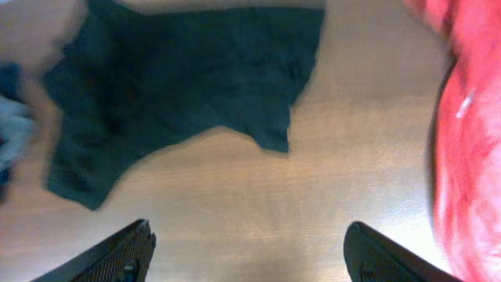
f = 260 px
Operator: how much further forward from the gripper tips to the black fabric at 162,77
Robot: 38.4 cm
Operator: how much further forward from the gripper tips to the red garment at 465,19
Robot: 29.4 cm
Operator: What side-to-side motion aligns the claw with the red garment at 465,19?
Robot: 28.1 cm right
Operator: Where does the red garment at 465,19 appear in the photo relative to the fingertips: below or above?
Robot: above
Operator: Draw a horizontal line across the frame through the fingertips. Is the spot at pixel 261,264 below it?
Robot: yes
